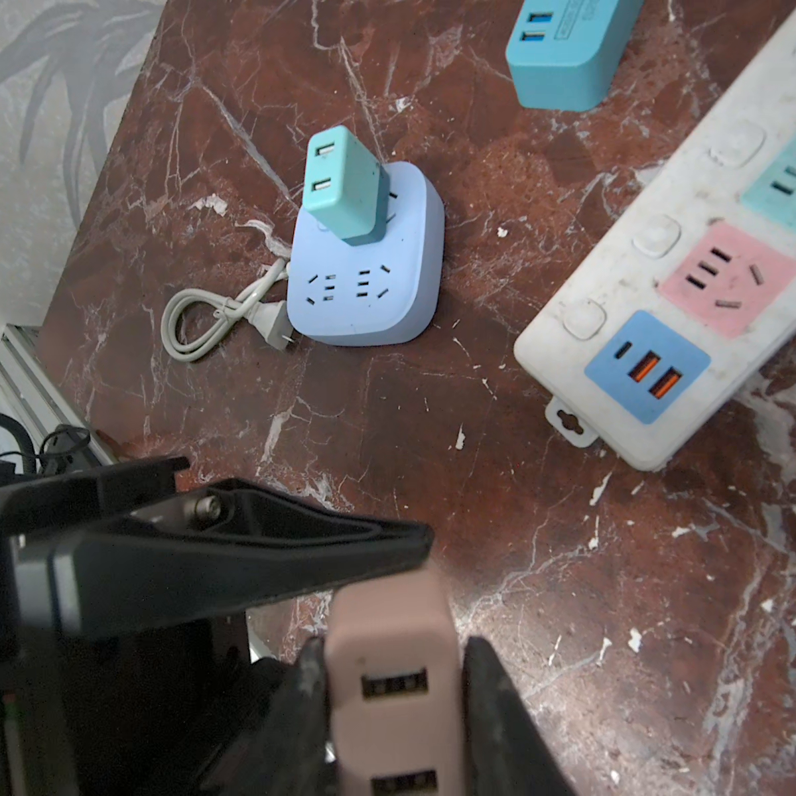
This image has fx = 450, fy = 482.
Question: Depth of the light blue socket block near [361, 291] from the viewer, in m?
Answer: 0.265 m

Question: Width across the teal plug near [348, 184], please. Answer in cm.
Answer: 4.8 cm

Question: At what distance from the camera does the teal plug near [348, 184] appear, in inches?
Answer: 9.0 in

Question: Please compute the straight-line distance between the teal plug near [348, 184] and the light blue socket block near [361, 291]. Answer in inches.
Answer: 2.2 in

